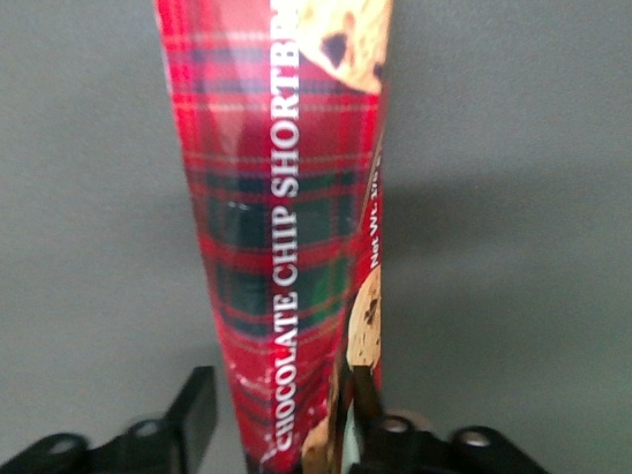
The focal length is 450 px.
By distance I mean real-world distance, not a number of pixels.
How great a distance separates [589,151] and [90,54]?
156 mm

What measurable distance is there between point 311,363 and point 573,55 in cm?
11.4

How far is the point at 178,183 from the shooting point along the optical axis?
0.15 m

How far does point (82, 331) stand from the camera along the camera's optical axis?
172 mm

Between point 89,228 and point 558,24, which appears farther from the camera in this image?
point 89,228

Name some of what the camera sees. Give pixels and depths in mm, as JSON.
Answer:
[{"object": "box", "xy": [285, 186], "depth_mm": 83}]

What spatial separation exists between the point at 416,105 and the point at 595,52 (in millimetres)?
52

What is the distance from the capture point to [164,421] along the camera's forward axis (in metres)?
0.12

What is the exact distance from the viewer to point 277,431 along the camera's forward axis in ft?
0.36

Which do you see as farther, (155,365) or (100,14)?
(155,365)

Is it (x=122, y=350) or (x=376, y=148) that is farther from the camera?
(x=122, y=350)

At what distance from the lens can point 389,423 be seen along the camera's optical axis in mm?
113

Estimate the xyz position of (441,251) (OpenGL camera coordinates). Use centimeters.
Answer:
(4.3, -0.5, -15.4)

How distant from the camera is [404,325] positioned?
16.7 cm

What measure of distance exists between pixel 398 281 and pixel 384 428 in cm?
6.0

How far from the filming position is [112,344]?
17.4 centimetres

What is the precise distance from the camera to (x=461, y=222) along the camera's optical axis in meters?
0.15

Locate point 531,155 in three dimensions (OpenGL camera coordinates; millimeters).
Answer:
(67, 26, -140)
